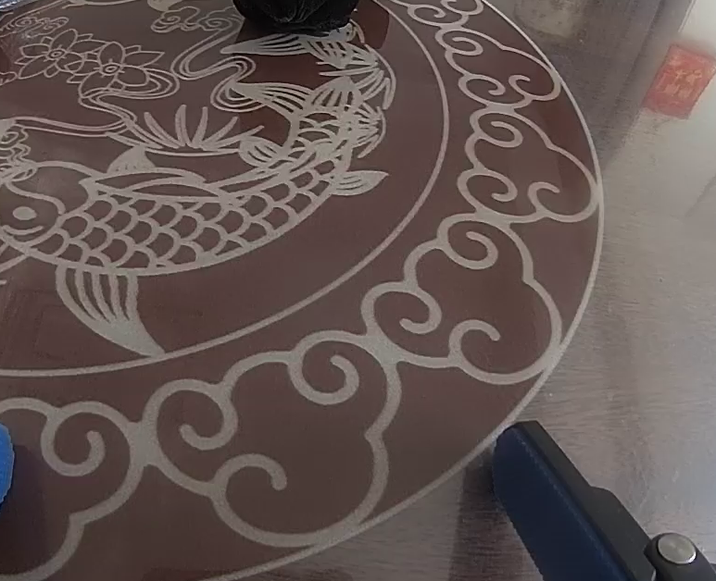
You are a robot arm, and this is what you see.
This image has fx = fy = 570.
I'd like the distance from the camera to the spot at x=257, y=25.
A. 189.0 cm B. 89.6 cm C. 42.5 cm D. 20.1 cm

D

If I'm looking through this camera, how far away is the spot at x=388, y=397?
A. 51.3 cm B. 12.8 cm C. 25.6 cm

B

distance camera the spot at x=303, y=141
A. 8.0 cm B. 16.9 cm

B

Range to the spot at x=641, y=494?
A. 3.3 cm B. 23.9 cm C. 6.4 cm D. 12.4 cm

D

